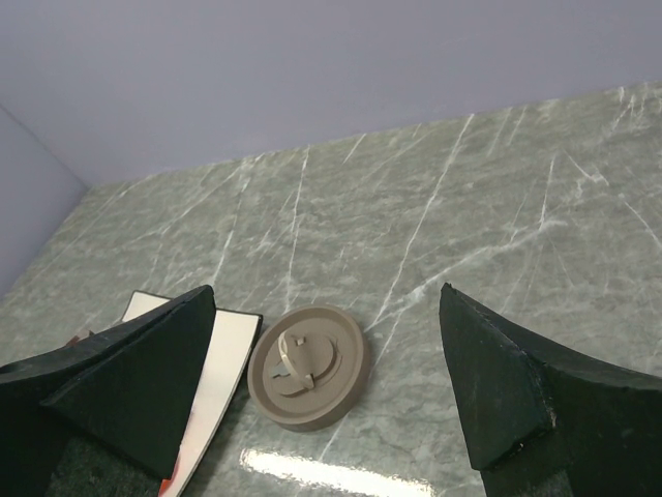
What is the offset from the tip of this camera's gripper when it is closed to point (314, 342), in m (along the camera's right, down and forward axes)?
(-0.017, 0.070, 0.227)

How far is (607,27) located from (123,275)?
67.9 centimetres

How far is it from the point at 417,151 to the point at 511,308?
0.25 m

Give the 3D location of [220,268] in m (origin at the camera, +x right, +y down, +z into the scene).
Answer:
(-0.151, 0.029, 0.521)

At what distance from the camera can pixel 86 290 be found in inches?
24.05

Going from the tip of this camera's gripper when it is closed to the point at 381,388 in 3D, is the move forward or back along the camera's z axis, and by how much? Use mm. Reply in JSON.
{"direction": "forward", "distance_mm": 192}

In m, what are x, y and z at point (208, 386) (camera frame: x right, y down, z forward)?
(-0.127, 0.136, 0.393)

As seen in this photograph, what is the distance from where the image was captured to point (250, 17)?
0.50 meters

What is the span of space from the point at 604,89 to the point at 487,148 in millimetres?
147

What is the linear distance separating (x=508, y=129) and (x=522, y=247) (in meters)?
0.18

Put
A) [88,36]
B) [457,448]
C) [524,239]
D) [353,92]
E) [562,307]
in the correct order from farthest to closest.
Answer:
[88,36] → [353,92] → [524,239] → [562,307] → [457,448]

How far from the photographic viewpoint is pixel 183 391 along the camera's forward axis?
0.12m

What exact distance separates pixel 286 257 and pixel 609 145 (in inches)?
14.40

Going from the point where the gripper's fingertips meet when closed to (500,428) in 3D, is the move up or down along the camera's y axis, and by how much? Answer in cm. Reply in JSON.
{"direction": "down", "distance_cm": 2.3}

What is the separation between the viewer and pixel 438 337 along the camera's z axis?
35.0 centimetres

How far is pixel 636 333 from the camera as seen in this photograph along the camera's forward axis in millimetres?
293

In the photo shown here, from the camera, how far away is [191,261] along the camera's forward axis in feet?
1.82

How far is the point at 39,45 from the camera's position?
2.041ft

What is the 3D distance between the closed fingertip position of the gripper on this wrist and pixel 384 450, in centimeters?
21.5

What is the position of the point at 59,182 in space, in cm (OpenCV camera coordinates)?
(-57.8, -13.1, 83.3)

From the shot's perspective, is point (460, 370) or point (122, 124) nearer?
point (460, 370)

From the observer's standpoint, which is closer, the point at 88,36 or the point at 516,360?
the point at 516,360

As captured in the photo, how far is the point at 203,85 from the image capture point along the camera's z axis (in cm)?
60.2

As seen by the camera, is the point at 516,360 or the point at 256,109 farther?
the point at 256,109

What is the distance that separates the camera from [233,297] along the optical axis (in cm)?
47.8

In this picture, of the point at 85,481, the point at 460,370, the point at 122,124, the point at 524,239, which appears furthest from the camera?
the point at 122,124

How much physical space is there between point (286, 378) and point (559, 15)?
457 mm
